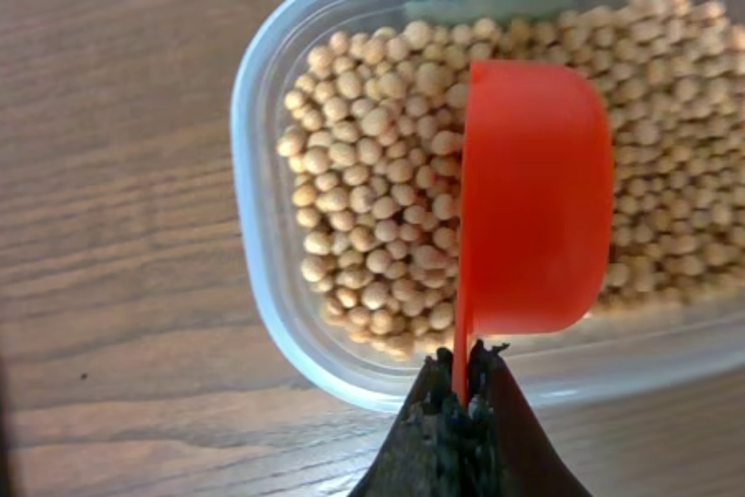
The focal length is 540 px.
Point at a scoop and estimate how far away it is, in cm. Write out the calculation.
Position in the image: (537, 154)
Opposite edges: (462, 229), (610, 236)
Span in pixels = √((610 - 462)² + (236 - 229)²) = 148 px
True span ≈ 2.8 cm
Distance = focal length · true span / span in pixels = 540 · 2.8 / 148 = 10.2 cm
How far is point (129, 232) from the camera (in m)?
0.208
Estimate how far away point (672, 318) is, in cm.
15.1
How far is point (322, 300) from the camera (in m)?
0.142
